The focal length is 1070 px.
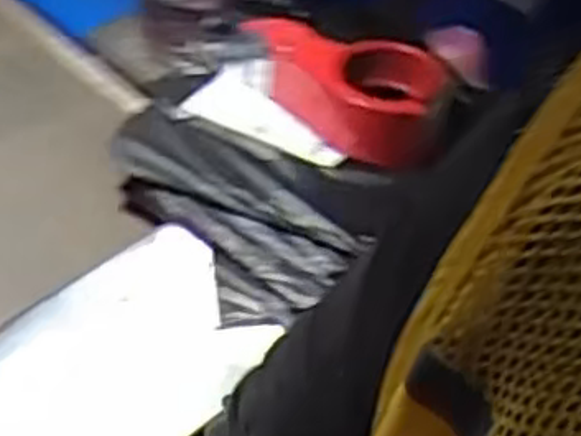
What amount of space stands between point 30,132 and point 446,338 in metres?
0.672

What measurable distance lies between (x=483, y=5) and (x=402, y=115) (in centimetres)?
44.7

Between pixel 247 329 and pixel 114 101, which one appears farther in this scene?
pixel 114 101

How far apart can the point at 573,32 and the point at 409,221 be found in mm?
606

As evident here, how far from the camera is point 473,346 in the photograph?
12.04 inches

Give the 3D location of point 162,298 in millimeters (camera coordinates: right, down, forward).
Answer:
(-91, 57, 754)

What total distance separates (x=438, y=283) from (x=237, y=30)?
55.4cm

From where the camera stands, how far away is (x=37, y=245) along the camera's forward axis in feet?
2.800

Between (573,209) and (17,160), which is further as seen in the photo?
(17,160)

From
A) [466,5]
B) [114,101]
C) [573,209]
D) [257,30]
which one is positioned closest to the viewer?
[573,209]

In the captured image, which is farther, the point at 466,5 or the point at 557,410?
the point at 466,5

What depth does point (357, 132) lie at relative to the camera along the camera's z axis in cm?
79.7

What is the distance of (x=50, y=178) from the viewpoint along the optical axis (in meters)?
0.894

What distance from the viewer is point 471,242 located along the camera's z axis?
32.0 centimetres

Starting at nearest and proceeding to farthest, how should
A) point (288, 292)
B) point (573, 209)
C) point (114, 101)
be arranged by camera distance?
1. point (573, 209)
2. point (288, 292)
3. point (114, 101)

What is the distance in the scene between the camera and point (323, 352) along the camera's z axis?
415 mm

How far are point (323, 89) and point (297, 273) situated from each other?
153mm

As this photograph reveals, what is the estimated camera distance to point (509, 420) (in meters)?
0.296

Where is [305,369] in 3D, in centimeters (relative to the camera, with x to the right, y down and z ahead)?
(0.6, 6.0, 42.1)

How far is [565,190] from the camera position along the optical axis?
0.282m

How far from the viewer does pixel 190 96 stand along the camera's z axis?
842 millimetres

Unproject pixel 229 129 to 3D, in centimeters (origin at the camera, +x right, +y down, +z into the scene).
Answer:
(-4.7, -6.8, 81.5)

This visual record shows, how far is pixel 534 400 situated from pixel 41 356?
1.566ft
